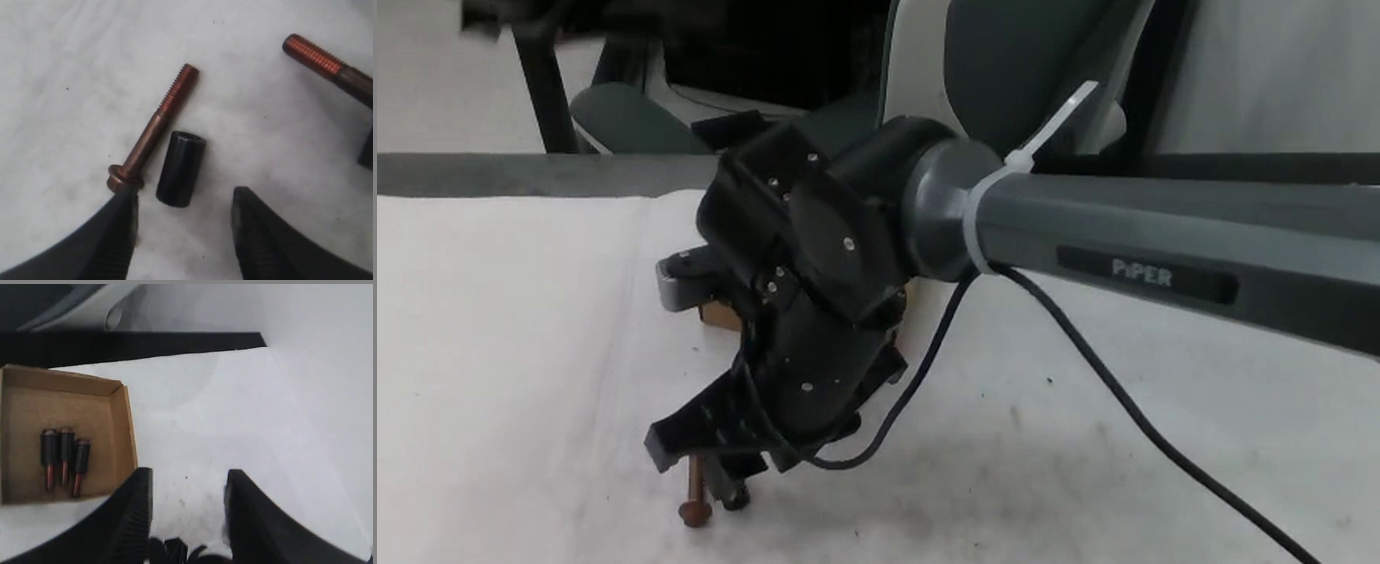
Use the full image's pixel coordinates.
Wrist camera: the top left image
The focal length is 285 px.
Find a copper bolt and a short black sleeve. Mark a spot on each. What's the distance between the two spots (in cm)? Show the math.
Copper bolt: at (154, 131), depth: about 14.2 cm
Short black sleeve: at (181, 168), depth: about 13.6 cm
Gap in the image plane: about 2.2 cm
Depth gap = 14.2 - 13.6 = 0.6 cm
Distance = sqrt(gap in the image plane^2 + depth gap^2) = sqrt(2.2^2 + 0.6^2) = 2.3 cm
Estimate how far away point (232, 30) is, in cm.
14.0
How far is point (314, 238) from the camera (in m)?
0.137
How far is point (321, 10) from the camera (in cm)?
13.0
